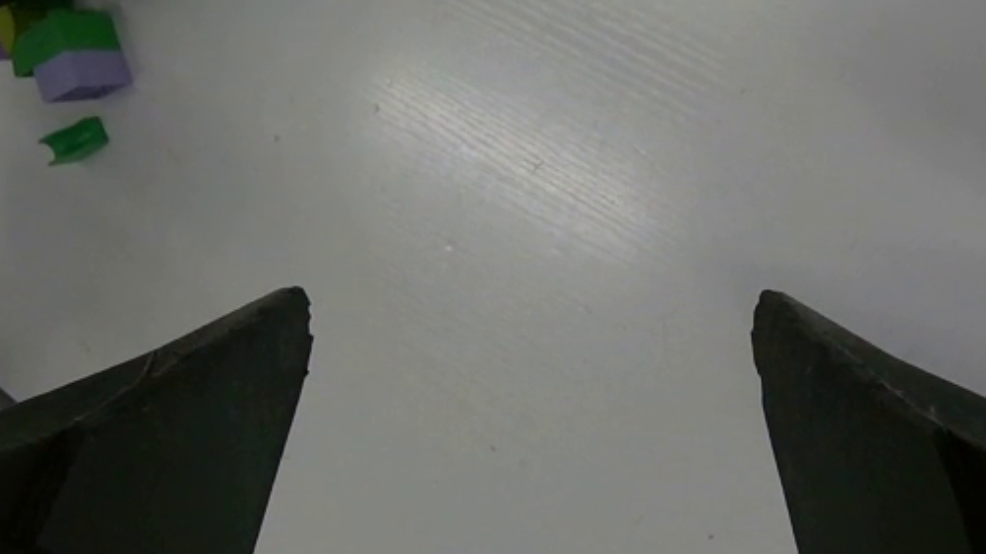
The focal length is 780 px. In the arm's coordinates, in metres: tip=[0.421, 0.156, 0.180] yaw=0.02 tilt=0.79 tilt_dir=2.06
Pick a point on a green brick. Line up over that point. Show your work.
Green brick: at (64, 28)
Spot straight below the gripper: (724, 184)
Gap right in the image ≈ -0.331 m
Gap up in the image ≈ 0.063 m
Image right, in the arm's axes = (cos(yaw), sin(yaw)) = (cos(0.02), sin(0.02)) = (1.000, 0.020)
Image up, in the arm's axes = (-sin(yaw), cos(yaw)) = (-0.020, 1.000)
Move = gap right × image right + gap up × image up = -0.331 × (1.000, 0.020) + 0.063 × (-0.020, 1.000) = (-0.332, 0.056) m
Target = tip + move = (0.421, 0.156) + (-0.332, 0.056) = (0.089, 0.212) m
Distance to move = √((-0.332)² + 0.056²) = 0.337 m
Already lined up (within 0.02 m)? 0.337 ≥ 0.02, so no
